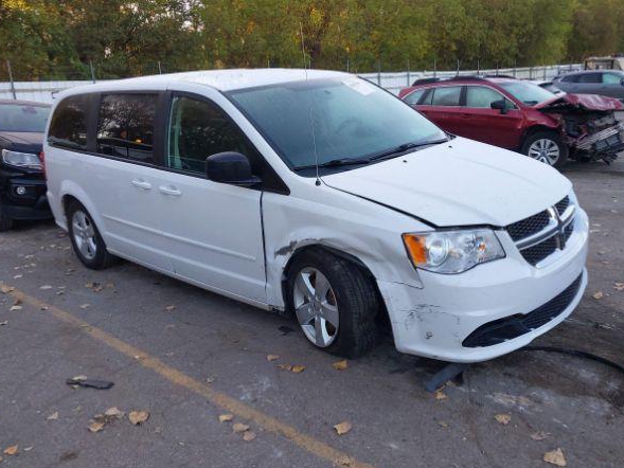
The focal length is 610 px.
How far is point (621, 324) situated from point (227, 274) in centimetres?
276

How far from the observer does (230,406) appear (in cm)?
354

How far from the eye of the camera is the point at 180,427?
3.36 meters

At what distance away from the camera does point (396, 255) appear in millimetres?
3320

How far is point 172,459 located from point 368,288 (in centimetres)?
142

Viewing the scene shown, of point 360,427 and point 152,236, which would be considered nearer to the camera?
point 360,427

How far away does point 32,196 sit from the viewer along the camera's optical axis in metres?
7.76

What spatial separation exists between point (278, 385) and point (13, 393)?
5.56 feet

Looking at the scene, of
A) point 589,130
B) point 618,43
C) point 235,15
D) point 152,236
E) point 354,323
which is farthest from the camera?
point 618,43

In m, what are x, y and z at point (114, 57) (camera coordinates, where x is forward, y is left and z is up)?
(27.61, 8.94, 8.00)

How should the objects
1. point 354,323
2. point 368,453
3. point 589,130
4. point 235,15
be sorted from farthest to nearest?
1. point 235,15
2. point 589,130
3. point 354,323
4. point 368,453

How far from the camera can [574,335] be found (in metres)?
4.05

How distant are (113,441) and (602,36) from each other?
63636 millimetres

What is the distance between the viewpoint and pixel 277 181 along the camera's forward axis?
12.7ft

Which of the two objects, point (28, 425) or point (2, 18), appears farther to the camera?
point (2, 18)

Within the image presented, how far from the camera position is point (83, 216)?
5.96 metres

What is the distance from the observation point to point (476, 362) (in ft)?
11.8

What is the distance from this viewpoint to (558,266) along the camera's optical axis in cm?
351

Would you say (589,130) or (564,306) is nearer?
(564,306)

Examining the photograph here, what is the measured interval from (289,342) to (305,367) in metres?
0.39

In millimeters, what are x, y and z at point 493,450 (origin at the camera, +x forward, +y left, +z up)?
(2978, -884, -1058)

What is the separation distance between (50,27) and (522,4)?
1300 inches

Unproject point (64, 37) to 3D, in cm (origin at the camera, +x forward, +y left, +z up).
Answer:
(2579, 1051, 833)
